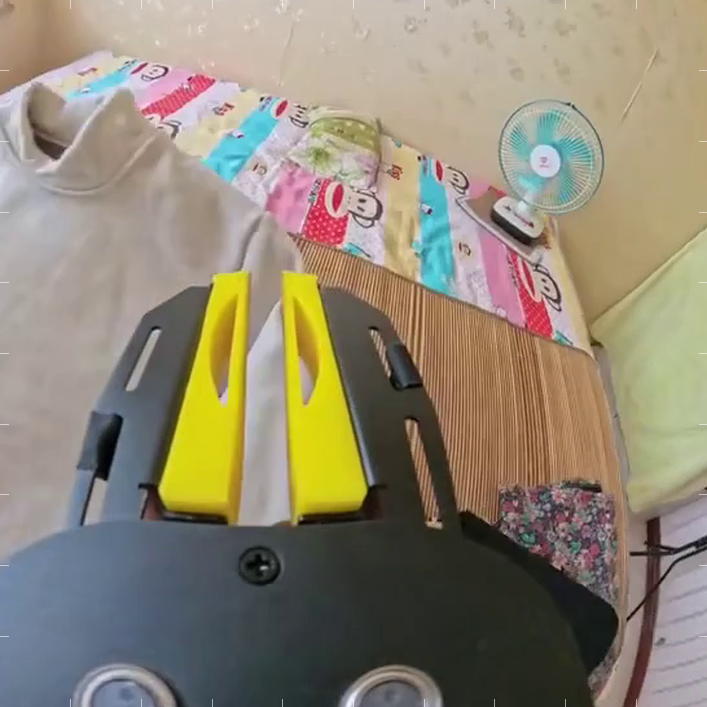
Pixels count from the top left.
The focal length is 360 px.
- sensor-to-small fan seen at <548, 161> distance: 1.18 m.
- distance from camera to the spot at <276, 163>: 1.08 m.
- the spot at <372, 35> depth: 1.12 m.
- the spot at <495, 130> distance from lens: 1.40 m.
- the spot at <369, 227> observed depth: 1.09 m.
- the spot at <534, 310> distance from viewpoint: 1.17 m.
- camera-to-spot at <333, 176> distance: 1.15 m.
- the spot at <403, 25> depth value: 1.08 m.
